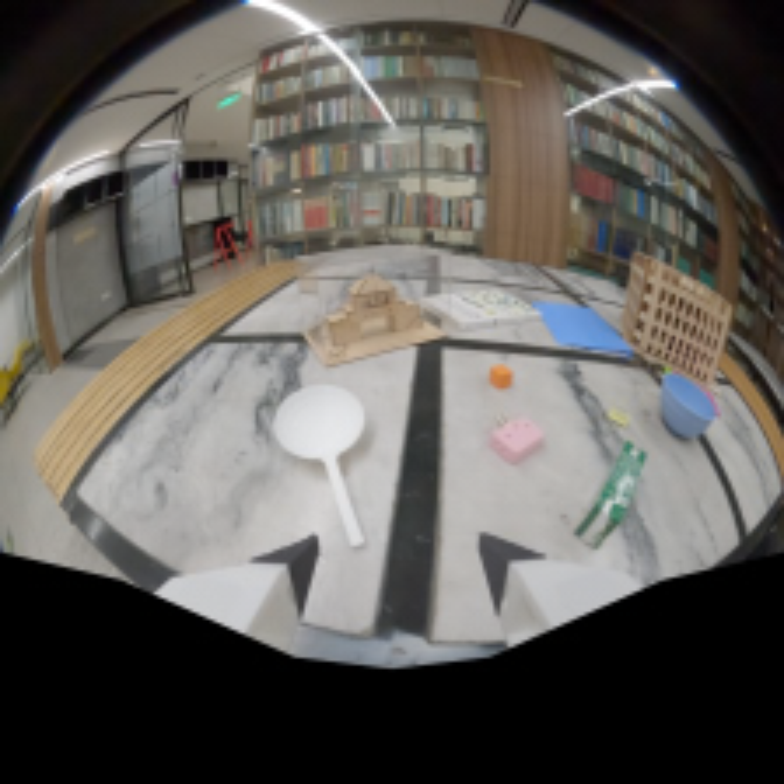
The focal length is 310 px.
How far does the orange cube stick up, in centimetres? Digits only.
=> 3
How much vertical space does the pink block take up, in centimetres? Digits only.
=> 2
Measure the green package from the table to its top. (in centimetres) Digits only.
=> 5
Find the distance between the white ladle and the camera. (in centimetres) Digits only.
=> 40
